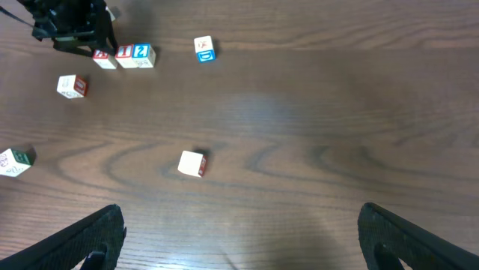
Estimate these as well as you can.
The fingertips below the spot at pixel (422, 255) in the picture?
No.

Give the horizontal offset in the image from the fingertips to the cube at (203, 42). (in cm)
Left: 6.1 cm.

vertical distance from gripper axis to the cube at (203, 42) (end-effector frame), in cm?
Up: 4.1 cm.

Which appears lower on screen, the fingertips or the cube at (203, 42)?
The fingertips.

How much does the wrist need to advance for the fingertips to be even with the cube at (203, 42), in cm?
37.8 cm.

